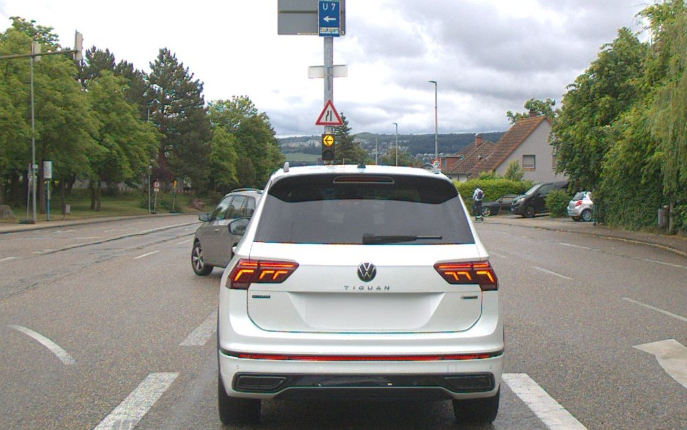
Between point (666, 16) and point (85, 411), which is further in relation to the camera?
point (666, 16)

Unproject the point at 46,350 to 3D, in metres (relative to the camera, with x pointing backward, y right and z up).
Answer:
(-9.66, -2.86, -1.24)

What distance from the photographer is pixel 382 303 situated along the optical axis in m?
5.50

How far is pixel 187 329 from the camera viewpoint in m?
10.8

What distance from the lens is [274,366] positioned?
5.49 m

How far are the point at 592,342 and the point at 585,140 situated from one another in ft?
105

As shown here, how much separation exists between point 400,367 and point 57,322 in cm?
748

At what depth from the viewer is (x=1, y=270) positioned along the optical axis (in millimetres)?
20388

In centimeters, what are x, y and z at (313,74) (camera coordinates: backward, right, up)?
(-2883, -88, 392)

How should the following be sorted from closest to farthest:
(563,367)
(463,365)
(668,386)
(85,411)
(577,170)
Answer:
(463,365) → (85,411) → (668,386) → (563,367) → (577,170)

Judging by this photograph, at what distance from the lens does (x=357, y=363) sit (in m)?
5.32

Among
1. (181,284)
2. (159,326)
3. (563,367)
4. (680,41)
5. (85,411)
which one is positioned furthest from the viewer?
(680,41)

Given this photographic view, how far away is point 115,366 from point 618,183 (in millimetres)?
32054

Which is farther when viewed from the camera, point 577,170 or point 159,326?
point 577,170

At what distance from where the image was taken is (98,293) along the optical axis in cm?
1509

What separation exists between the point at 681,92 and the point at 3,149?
1440 inches

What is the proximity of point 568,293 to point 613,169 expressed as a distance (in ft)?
71.5

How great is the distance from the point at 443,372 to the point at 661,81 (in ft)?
99.7

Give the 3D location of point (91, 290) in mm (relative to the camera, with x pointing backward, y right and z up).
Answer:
(-15540, -3924, -1110)

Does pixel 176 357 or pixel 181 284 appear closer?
pixel 176 357

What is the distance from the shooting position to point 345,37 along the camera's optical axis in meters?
28.8

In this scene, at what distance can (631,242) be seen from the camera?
30738 millimetres

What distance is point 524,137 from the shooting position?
72.7 metres
